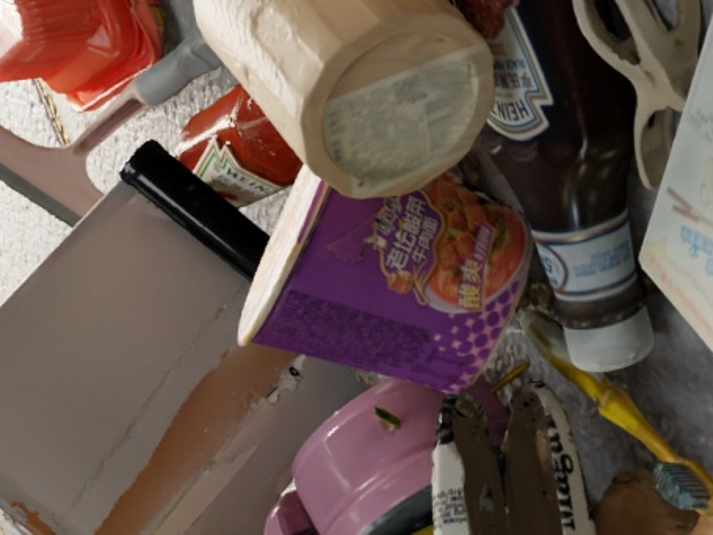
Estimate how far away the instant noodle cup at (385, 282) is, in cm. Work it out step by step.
Edge pixels: (269, 239), (519, 302)
True span ≈ 11.0 cm
Apparent span = √((519 - 269)² + (302 - 239)²) = 258 px
Focal length ≈ 1440 px
Depth = focal length × true span / apparent span = 1440 × 11.0 / 258 = 61.4 cm
